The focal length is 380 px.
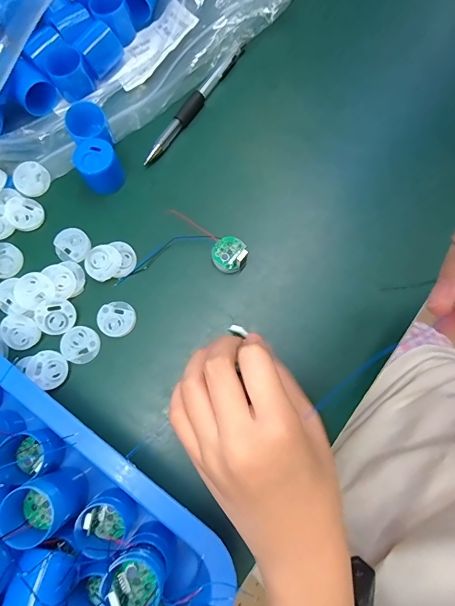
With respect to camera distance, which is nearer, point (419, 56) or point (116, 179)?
point (116, 179)

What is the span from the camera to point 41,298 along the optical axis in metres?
0.261

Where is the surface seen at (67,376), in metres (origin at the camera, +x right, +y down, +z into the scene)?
(-0.111, 0.051, 0.261)

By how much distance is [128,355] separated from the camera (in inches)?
10.45

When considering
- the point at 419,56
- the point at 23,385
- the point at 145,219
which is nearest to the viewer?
the point at 23,385

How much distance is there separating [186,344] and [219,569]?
134 mm

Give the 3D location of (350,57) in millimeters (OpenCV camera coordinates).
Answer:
(106, -212, 326)

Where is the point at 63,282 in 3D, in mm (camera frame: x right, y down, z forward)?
(-118, -15, 269)

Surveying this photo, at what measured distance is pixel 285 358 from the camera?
261 millimetres

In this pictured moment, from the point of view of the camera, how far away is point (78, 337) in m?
0.266

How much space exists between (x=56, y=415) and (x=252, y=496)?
12.6 centimetres

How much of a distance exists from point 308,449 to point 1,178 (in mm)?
290

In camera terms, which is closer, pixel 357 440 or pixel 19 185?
pixel 19 185

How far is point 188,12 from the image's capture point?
1.004 feet

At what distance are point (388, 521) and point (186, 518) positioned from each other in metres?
0.243

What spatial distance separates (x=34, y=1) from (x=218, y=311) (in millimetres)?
243

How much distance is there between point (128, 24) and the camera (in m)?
0.311

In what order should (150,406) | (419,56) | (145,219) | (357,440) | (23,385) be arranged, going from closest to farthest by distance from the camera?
(23,385) → (150,406) → (145,219) → (419,56) → (357,440)

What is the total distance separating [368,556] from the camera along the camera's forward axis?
1.139 ft

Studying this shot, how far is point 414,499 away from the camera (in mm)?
357

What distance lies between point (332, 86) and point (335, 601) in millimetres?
370

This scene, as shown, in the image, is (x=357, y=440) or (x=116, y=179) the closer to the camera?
(x=116, y=179)

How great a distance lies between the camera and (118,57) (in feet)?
1.019
